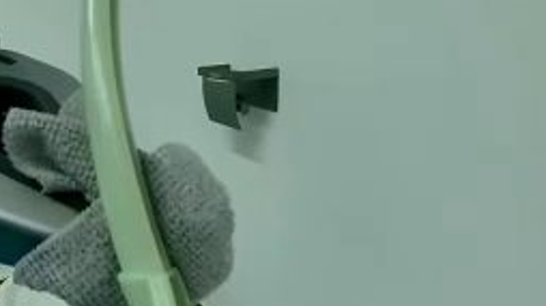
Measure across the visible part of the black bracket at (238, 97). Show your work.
Physical size ≈ 12.1 cm
Edge pixels: (238, 72), (238, 128)
Apparent size = 128 - 72 = 56 px
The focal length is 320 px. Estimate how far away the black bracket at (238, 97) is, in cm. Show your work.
Depth = focal length * physical size / apparent size = 320 * 12.1 / 56 = 69.1 cm
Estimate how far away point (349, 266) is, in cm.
66.7
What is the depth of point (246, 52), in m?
0.74
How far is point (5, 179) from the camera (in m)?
0.08
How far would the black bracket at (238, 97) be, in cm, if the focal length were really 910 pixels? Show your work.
Depth = focal length * physical size / apparent size = 910 * 12.1 / 56 = 196.6 cm
